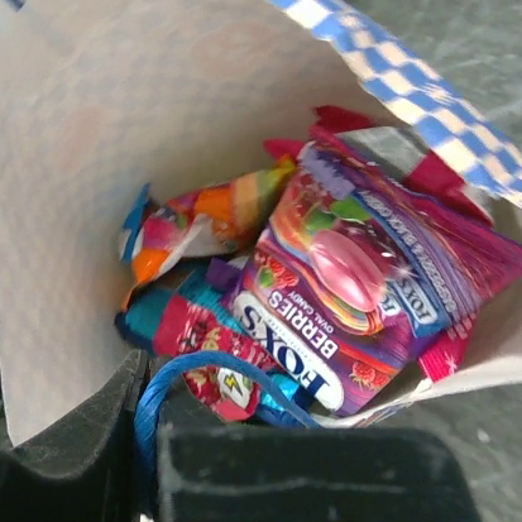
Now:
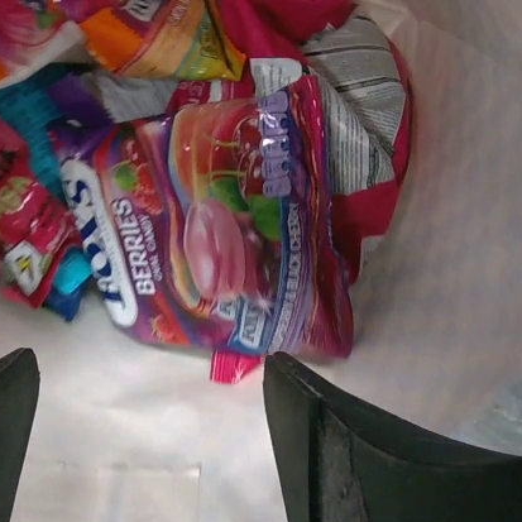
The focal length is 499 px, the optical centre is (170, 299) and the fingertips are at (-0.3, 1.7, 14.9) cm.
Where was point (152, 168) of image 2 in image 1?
[275, 256]
